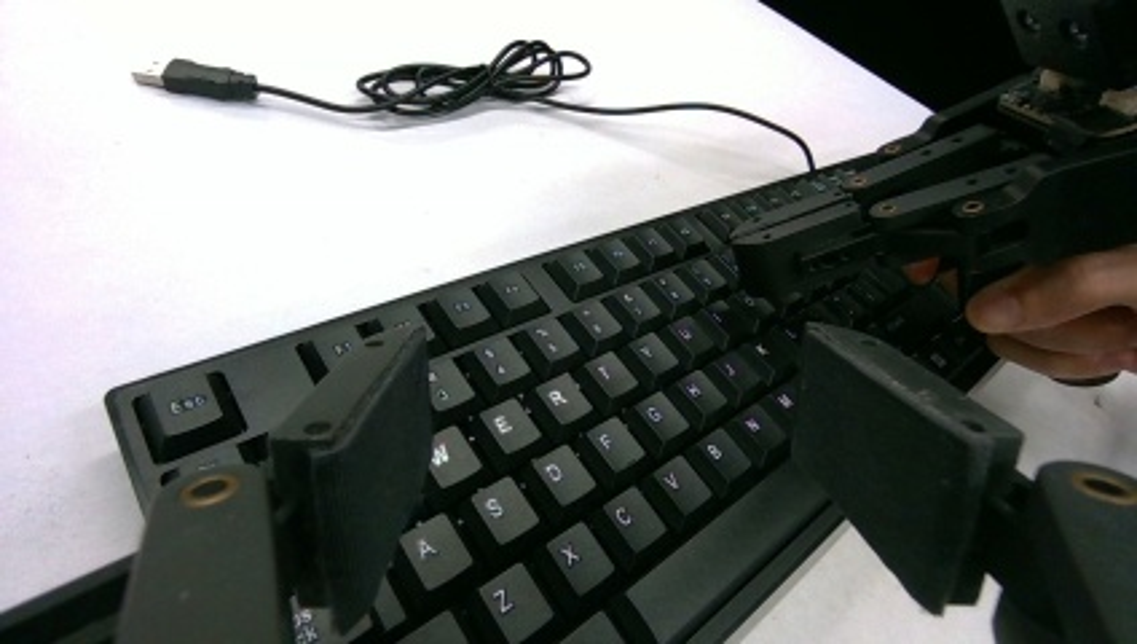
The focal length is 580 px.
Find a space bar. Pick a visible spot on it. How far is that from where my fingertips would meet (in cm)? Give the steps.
Where the fingertips would meet: at (618, 361), depth ~ 11.4 cm
Space bar: at (666, 607), depth ~ 14.0 cm
Forward = object depth - fingertip depth = 14.0 - 11.4 = 2.6 cm
Right of the fingertips ~ 1.4 cm
Down from the fingertips ~ 6.1 cm
Distance = sqrt(forward**2 + right**2 + down**2) = sqrt(2.6**2 + 1.4**2 + 6.1**2) = 6.8 cm
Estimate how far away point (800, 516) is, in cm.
16.8
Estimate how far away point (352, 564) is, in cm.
7.3
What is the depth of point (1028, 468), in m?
0.235
